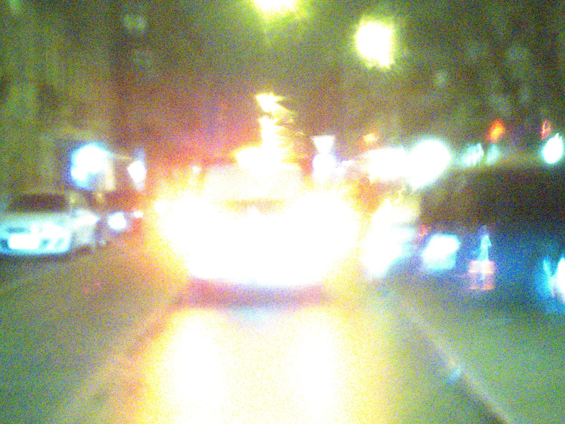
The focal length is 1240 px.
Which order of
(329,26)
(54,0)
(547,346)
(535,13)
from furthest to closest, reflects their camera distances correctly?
(329,26) > (54,0) > (535,13) > (547,346)

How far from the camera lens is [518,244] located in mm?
14549

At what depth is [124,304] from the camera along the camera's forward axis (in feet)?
51.5

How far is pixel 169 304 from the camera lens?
15685 mm

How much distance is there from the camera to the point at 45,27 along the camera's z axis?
43457mm

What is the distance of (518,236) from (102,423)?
7701 millimetres

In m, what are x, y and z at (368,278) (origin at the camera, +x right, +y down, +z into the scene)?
(1.43, 1.10, 20.53)

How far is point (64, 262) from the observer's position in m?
25.0

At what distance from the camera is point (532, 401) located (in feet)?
28.4

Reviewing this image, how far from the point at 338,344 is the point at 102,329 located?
9.14 feet

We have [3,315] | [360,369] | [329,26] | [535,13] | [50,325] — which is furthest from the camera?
[329,26]

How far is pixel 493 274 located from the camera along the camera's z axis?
1451cm

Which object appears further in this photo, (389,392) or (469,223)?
(469,223)

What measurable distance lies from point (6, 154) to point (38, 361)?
27055 millimetres

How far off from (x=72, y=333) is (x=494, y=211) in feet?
17.1

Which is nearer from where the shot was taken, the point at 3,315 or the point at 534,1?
the point at 3,315

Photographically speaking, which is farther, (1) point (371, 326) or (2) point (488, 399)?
(1) point (371, 326)

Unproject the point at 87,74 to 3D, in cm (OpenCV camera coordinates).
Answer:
(-843, -591, 5354)

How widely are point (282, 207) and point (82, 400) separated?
7398mm

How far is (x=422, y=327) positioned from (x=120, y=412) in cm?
556

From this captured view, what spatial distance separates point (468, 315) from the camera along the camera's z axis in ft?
47.0

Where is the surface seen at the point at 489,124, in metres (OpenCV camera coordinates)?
(8.27, -3.47, 49.42)

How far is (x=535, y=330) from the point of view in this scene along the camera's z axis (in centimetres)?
1363
